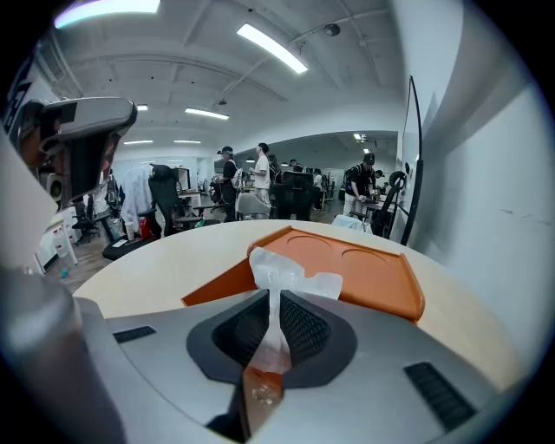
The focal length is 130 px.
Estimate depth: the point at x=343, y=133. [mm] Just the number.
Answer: 2286
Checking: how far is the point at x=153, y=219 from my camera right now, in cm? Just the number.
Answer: 110.1
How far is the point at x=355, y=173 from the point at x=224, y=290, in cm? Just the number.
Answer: 236.7
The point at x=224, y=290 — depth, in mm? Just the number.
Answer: 160
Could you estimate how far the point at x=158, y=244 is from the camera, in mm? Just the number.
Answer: 384
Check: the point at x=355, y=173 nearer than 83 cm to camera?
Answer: no
